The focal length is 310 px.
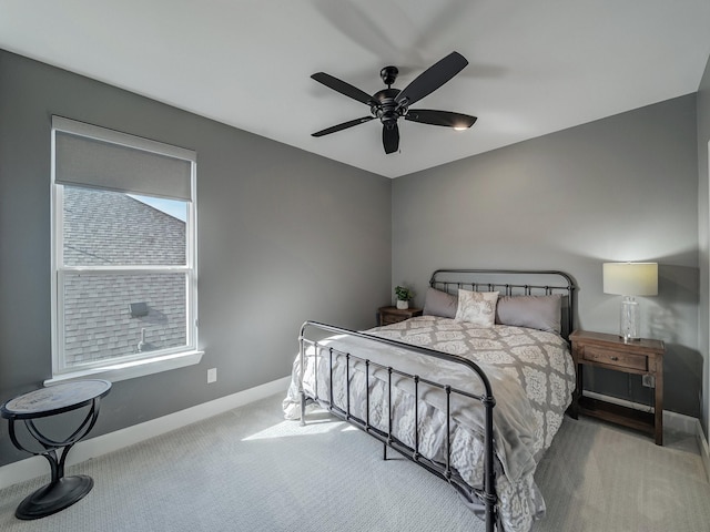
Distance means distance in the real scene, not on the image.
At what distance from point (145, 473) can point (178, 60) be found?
2757mm

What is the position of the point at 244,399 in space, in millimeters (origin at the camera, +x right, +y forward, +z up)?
(-1086, 3021, -1315)

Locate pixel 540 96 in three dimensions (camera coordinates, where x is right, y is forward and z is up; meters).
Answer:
(1.51, 2.49, 1.37)

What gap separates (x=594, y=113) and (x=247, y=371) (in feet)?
13.4

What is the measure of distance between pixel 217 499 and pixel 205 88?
2821mm

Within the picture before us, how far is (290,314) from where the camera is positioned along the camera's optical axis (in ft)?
11.3

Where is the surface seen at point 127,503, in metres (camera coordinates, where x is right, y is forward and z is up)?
(-1.32, 1.78, -1.38)

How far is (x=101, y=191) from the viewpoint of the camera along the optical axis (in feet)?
7.45

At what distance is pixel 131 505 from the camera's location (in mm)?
1765

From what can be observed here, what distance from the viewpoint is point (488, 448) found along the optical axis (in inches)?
53.5

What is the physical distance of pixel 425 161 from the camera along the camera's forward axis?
13.2ft

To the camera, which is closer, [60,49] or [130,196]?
[60,49]

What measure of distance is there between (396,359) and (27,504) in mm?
2255

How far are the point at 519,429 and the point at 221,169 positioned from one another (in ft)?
9.91

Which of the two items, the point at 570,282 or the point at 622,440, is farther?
the point at 570,282

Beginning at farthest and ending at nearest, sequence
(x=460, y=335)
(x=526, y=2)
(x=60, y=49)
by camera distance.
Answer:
1. (x=460, y=335)
2. (x=60, y=49)
3. (x=526, y=2)

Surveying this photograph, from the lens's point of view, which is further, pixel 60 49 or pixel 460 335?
pixel 460 335

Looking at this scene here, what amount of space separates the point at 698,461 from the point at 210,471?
10.8 ft

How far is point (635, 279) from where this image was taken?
7.86 feet

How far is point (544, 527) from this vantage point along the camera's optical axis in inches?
62.0

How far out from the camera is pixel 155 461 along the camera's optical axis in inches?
85.2

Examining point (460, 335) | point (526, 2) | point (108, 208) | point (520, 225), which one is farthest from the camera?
point (520, 225)

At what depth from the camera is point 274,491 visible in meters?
1.87
